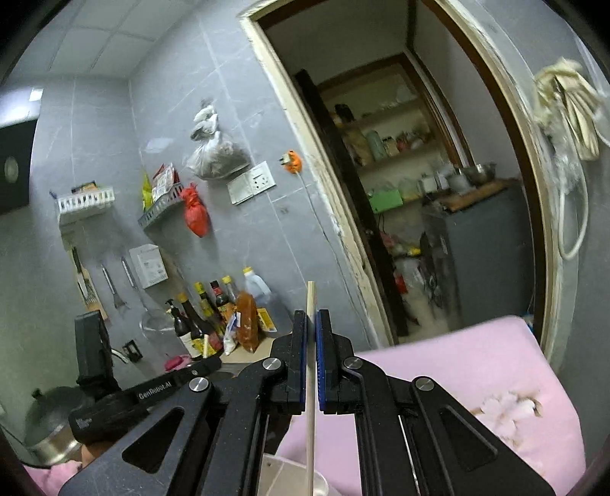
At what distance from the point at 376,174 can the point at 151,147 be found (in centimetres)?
165.0

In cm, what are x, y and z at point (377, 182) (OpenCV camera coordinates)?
(59.7, -63.0, 183.0)

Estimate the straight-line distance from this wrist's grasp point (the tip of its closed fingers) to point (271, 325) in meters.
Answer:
0.649

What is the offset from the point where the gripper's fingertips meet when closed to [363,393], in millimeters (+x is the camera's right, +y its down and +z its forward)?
(17, 7, -65)

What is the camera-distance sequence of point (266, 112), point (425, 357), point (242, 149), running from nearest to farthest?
1. point (425, 357)
2. point (266, 112)
3. point (242, 149)

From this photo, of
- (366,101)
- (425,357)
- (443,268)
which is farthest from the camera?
(366,101)

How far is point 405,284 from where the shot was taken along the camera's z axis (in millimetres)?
1508

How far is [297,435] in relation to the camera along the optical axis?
335 millimetres

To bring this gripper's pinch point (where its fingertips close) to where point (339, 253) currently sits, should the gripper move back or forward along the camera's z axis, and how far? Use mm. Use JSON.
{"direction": "forward", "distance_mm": 580}

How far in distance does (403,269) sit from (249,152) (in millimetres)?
1307

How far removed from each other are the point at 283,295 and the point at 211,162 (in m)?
0.506

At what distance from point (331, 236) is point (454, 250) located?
1.998ft

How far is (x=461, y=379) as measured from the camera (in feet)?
0.988

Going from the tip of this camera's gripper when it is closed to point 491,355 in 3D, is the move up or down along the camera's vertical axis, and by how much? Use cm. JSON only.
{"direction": "down", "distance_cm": 14.2}

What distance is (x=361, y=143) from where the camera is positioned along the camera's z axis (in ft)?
5.619

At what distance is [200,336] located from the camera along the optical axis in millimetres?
742

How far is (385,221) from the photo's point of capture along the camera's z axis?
1.881 meters

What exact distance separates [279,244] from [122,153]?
35.56 inches

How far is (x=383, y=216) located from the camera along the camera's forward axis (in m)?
1.884

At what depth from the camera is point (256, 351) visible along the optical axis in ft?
2.344

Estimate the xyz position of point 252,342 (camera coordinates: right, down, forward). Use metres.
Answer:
(-0.177, 0.279, 0.726)

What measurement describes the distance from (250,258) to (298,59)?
6.102 feet

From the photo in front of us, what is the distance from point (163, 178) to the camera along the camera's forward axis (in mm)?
752

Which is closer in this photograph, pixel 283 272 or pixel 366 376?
pixel 366 376

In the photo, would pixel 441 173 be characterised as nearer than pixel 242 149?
No

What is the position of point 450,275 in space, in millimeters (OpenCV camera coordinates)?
(751, 92, 1060)

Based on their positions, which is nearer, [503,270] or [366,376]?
[366,376]
